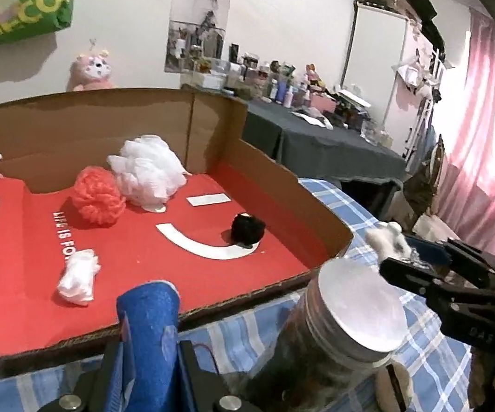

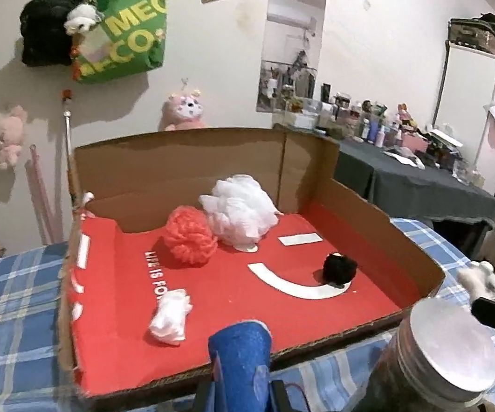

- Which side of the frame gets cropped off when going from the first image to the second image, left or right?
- Right
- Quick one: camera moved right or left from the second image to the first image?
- Right
